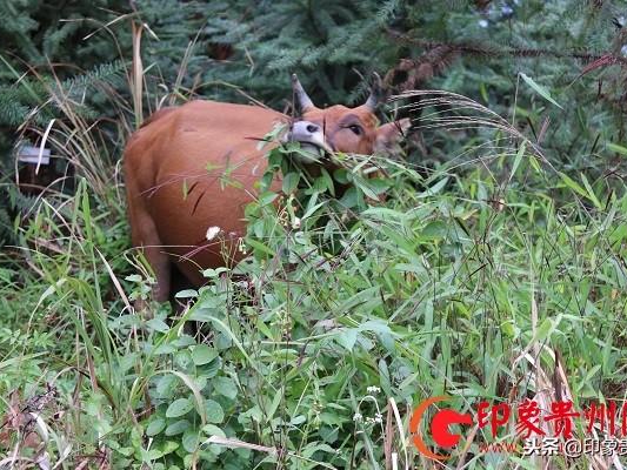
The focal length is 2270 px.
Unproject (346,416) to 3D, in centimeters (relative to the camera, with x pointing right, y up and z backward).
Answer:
(9, -52, -652)

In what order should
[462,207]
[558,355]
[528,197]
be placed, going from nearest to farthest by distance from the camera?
[558,355] < [462,207] < [528,197]

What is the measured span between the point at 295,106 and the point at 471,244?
4.01 m

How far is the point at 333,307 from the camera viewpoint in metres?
6.93

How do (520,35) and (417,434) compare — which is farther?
(520,35)

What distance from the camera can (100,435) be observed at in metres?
6.12

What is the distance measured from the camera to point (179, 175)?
948cm

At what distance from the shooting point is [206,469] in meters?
6.16

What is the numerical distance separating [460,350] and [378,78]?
421cm

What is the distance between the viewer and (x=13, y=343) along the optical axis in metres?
7.98

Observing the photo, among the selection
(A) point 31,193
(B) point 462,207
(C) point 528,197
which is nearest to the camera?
(B) point 462,207

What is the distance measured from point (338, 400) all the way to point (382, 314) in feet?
2.52

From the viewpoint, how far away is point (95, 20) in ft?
40.6

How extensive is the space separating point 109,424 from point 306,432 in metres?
0.60

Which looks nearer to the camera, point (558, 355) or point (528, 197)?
point (558, 355)

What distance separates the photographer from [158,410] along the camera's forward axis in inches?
249

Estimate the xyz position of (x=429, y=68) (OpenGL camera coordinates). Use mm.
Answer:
(538, 769, -10492)

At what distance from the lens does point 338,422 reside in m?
6.18

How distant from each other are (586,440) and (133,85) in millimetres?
6838

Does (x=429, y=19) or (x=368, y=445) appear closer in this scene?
(x=368, y=445)

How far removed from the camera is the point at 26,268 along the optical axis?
1151 centimetres

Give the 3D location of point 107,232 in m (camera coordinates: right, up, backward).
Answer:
(-1.05, 0.02, -11.61)

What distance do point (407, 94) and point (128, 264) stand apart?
3.73 m
